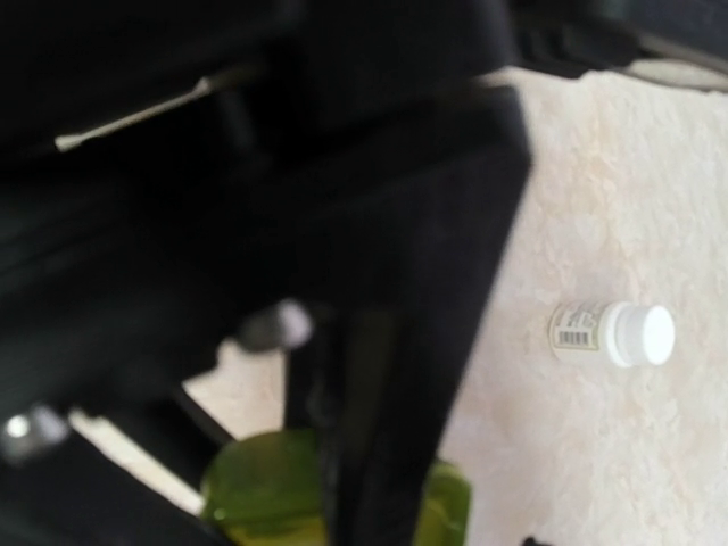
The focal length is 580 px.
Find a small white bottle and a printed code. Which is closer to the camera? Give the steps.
Small white bottle: at (626, 334), depth ≈ 25.8 cm
Printed code: at (567, 338), depth ≈ 28.7 cm
Depths: 25.8 < 28.7
Closer to the camera: small white bottle
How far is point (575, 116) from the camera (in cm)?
32.5
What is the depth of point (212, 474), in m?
0.081
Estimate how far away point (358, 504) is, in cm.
6.3
